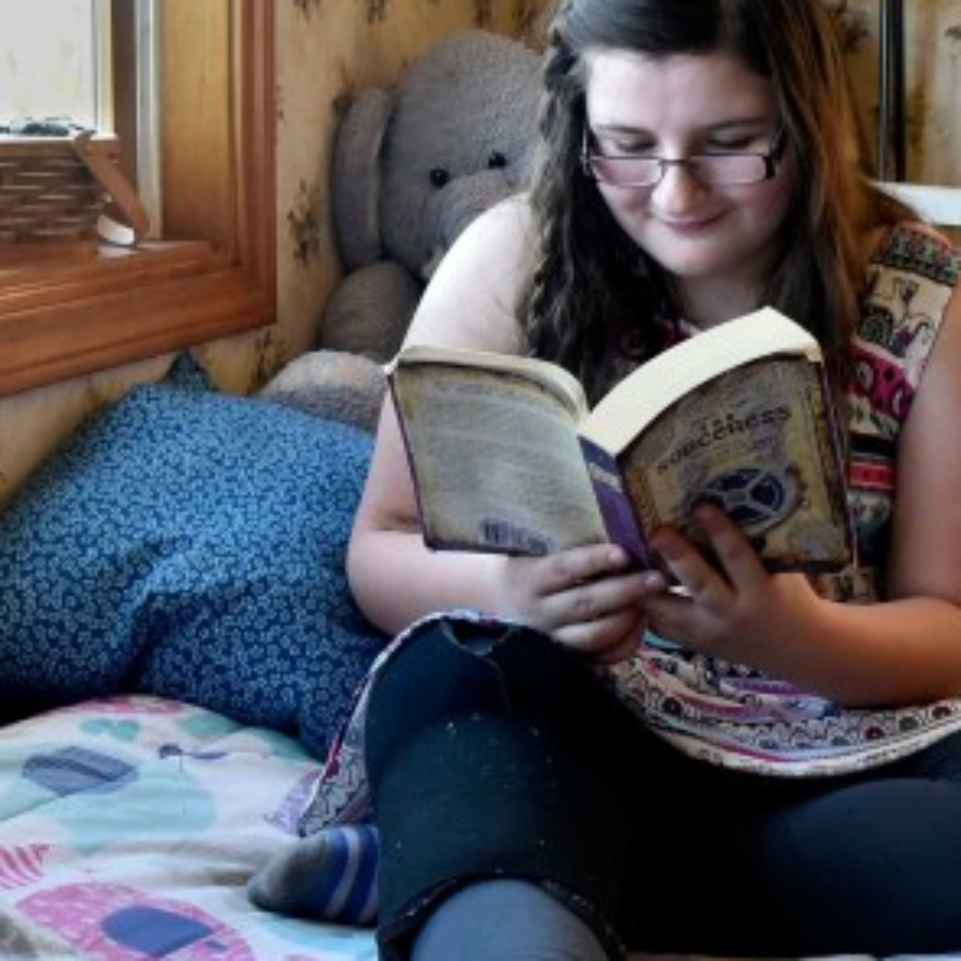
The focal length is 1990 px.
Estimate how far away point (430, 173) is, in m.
2.189
